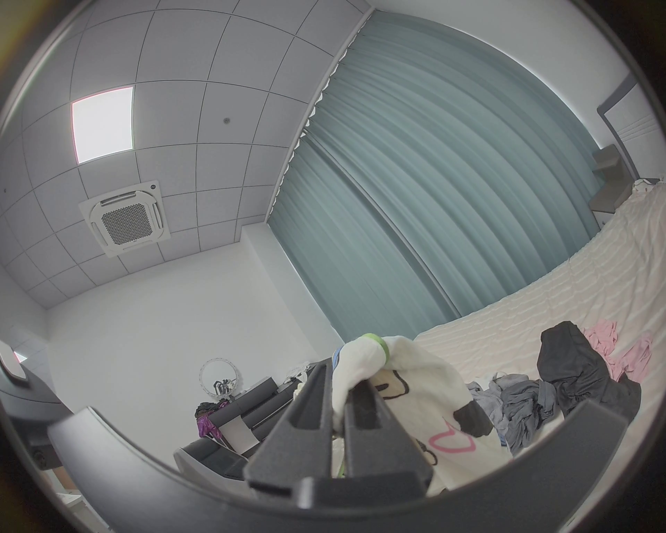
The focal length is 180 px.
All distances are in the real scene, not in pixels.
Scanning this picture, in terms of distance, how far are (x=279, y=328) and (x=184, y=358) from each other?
4.509ft

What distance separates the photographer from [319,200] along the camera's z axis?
80.18 inches

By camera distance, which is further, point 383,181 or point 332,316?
point 332,316

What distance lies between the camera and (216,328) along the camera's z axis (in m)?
2.103

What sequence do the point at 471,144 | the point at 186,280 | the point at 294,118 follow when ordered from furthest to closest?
the point at 186,280
the point at 294,118
the point at 471,144

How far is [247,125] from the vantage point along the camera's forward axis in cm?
145.6

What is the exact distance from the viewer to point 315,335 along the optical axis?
2.390 meters

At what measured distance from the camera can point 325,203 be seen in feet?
6.518

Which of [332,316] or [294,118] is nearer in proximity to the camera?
[294,118]

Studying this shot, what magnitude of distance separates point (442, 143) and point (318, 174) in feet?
4.392

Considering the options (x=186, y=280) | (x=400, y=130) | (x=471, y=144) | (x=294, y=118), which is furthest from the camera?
(x=186, y=280)

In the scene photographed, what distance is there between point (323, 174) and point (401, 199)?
964mm

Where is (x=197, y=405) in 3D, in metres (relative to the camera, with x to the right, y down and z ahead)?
(-1.621, 1.665, 1.488)

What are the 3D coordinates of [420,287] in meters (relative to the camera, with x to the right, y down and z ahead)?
(0.783, 0.182, 1.499)

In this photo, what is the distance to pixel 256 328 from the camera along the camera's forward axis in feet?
7.749

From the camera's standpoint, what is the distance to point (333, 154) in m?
1.701

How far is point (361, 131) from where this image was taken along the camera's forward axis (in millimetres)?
1411

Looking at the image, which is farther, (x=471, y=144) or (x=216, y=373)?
(x=216, y=373)

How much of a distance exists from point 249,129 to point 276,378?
300.8 centimetres

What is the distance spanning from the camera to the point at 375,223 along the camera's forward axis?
163.1 centimetres

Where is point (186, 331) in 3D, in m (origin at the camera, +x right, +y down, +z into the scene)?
(-1.926, 0.848, 1.877)

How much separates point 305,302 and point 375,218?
158.9 centimetres

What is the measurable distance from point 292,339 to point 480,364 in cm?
239.4
